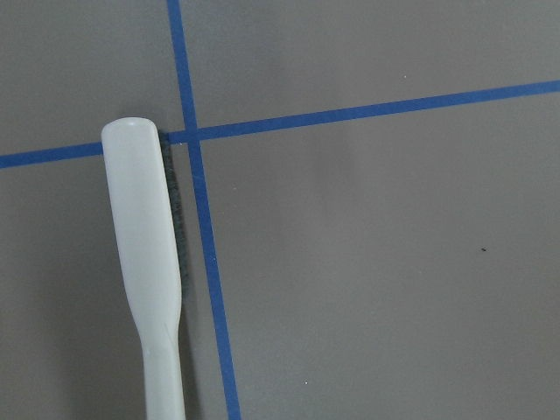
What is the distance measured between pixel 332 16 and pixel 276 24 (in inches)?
1.90

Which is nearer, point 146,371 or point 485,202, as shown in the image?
point 146,371

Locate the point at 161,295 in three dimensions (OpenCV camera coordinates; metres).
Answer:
(-0.085, 0.062, 0.287)

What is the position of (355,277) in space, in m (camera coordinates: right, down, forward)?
(0.063, 0.058, 0.340)

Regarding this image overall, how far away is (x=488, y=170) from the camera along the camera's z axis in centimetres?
35.2

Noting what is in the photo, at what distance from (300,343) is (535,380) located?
0.694ft

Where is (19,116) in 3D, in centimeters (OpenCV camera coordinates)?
(-20.6, -7.3, 31.8)

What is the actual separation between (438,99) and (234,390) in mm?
299

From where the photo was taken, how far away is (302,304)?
336 millimetres

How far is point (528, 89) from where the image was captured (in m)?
0.356

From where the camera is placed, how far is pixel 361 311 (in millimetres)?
340

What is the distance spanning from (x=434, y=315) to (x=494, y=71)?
0.719 feet

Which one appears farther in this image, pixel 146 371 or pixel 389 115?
pixel 389 115

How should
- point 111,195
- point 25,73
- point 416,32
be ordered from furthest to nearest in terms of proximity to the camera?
point 416,32 → point 25,73 → point 111,195

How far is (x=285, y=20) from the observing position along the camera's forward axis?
338 mm

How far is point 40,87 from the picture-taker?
0.320 metres

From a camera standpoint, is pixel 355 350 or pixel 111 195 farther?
pixel 355 350

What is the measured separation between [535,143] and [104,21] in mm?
380

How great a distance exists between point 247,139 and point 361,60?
119 millimetres

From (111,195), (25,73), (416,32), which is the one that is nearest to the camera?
(111,195)

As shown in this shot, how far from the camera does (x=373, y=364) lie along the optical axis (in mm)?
340

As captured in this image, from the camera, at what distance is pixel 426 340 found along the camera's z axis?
0.345 meters

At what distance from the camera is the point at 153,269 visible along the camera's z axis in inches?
11.24
